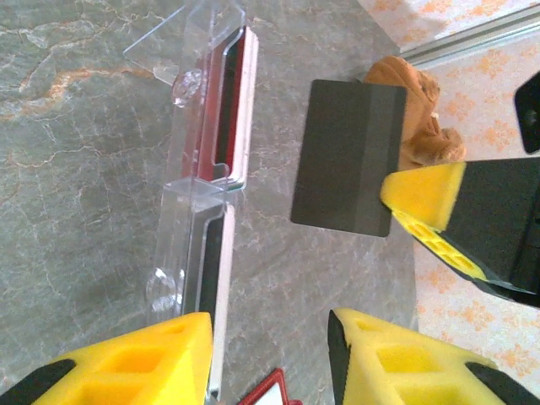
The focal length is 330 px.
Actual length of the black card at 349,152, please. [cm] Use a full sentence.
Lengthwise, the black card at 349,152 comes in at around 8.2 cm.

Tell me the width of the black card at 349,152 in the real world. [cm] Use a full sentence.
To fit around the black card at 349,152, the fingers should spread 5.2 cm.

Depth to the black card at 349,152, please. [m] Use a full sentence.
Along the camera's viewing axis, the black card at 349,152 is 0.180 m out.

